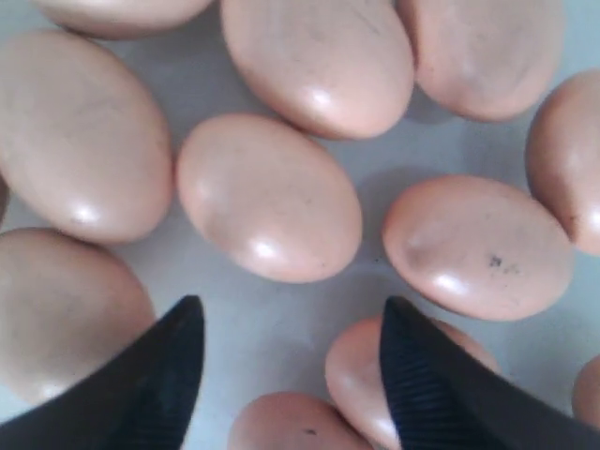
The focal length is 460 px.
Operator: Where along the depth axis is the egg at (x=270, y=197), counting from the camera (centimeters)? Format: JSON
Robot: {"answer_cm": 11.2}
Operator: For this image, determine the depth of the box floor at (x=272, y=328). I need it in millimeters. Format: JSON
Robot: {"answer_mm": 168}
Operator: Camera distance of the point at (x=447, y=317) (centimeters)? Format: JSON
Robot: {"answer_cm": 17.8}
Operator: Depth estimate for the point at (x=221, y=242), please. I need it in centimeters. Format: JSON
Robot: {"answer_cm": 11.7}
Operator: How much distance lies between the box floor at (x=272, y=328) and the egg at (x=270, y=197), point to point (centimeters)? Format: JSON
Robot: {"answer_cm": 7.3}
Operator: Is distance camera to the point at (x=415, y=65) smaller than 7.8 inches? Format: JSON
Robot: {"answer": true}
